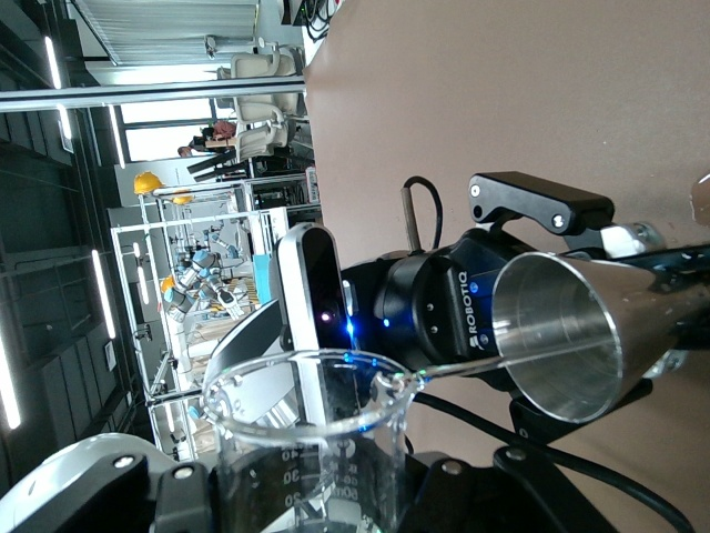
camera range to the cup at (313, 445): 10 centimetres
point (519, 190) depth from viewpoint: 15 centimetres
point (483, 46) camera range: 46 centimetres
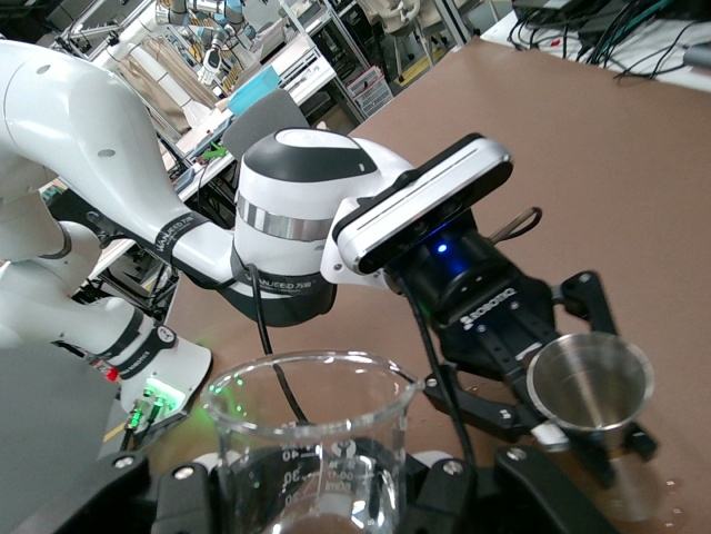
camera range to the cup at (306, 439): 10 centimetres
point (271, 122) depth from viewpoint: 219 centimetres
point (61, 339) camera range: 74 centimetres
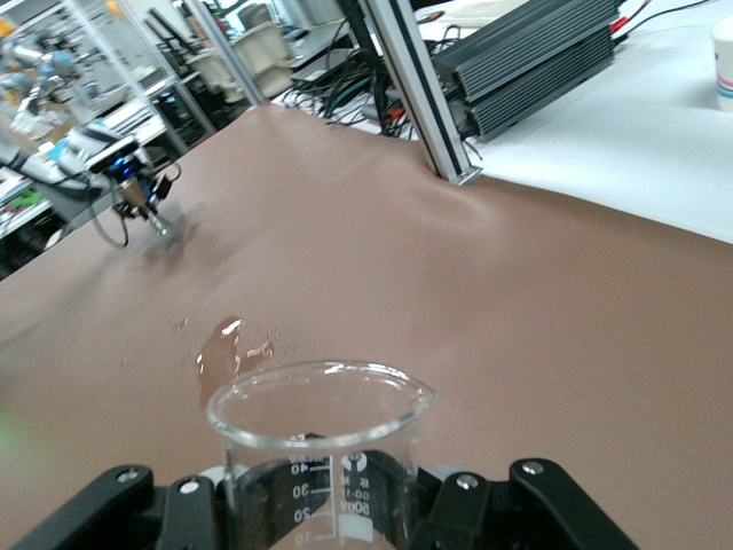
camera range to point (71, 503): 9 centimetres
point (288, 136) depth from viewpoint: 114 centimetres
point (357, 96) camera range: 113 centimetres
